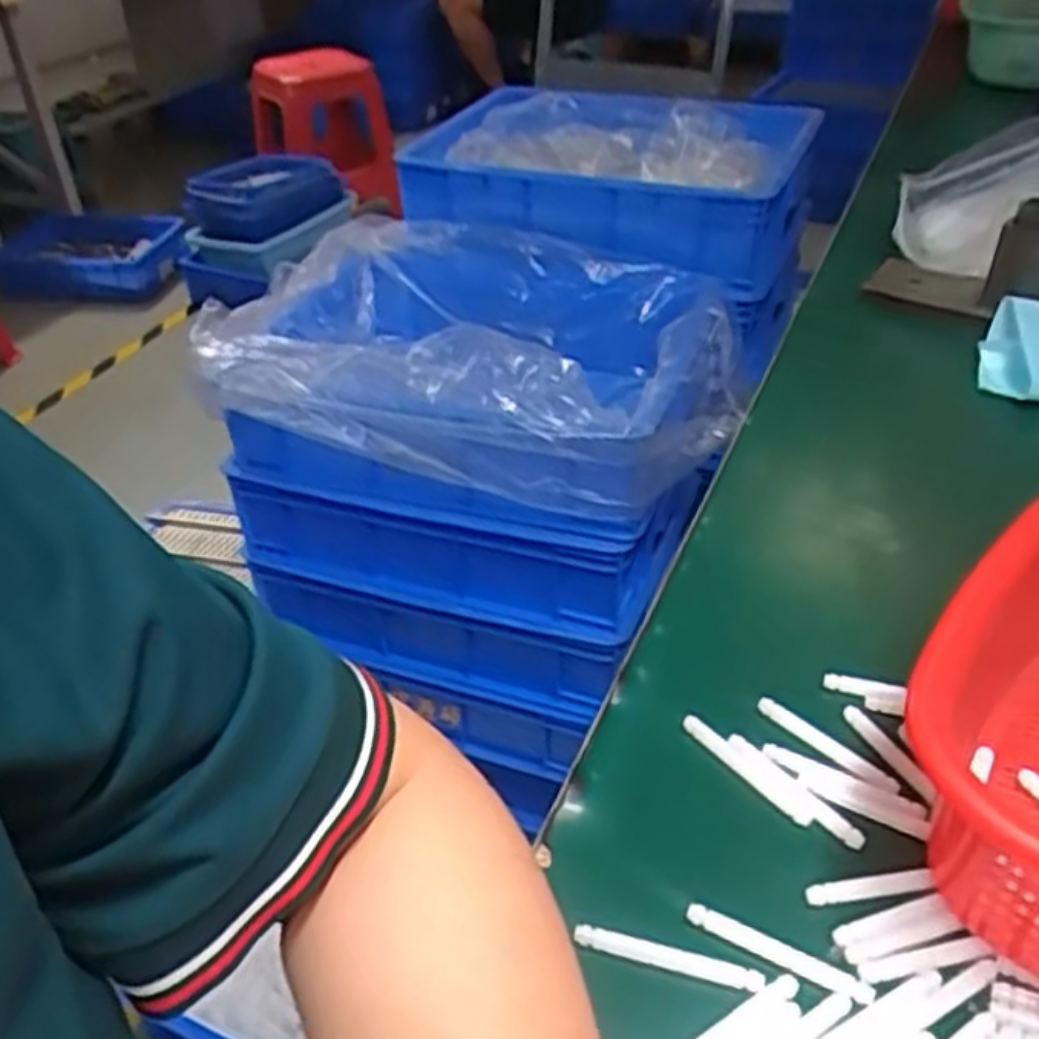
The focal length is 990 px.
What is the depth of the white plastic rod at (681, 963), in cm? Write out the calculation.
Edges: (574, 933), (765, 985)
Actual span ≈ 6.2 cm
Span in the image = √((765 − 574)² + (985 − 933)²) = 198 px
Depth = focal length × actual span / span in the image = 990 × 6.2 / 198 = 31.0 cm
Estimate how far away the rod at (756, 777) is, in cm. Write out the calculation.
Edges: (686, 716), (813, 817)
Actual span ≈ 6.0 cm
Span in the image = √((813 − 686)² + (817 − 716)²) = 162 px
Depth = focal length × actual span / span in the image = 990 × 6.0 / 162 = 36.7 cm
